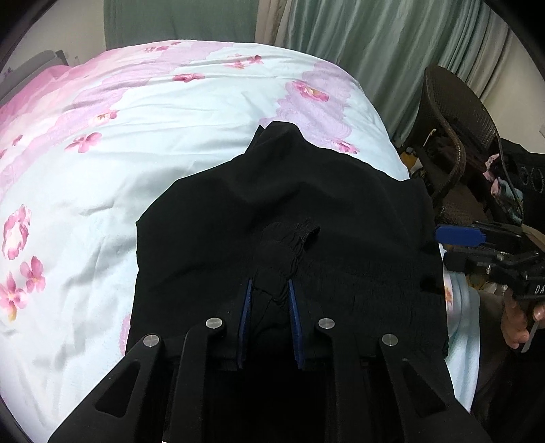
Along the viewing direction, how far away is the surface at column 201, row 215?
approx. 0.154 m
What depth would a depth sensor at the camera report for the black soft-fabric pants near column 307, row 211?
approx. 0.196 m
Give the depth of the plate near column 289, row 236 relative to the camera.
The camera can't see the plate from here.
